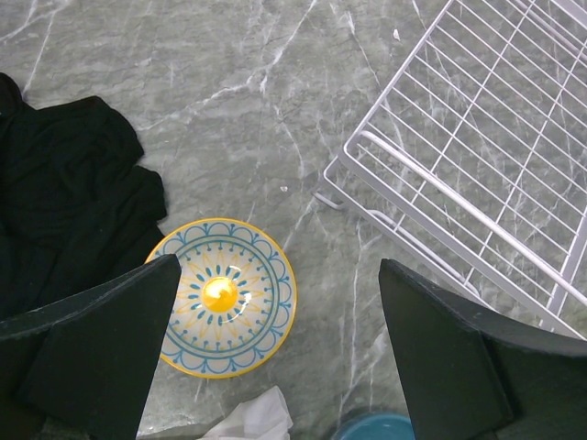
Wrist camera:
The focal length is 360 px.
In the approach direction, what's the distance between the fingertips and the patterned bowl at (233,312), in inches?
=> Roughly 2.4 in ahead of the tips.
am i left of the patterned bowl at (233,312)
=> No
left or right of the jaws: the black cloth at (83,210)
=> Left.
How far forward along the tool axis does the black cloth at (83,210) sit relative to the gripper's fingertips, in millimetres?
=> About 110 mm along the axis.
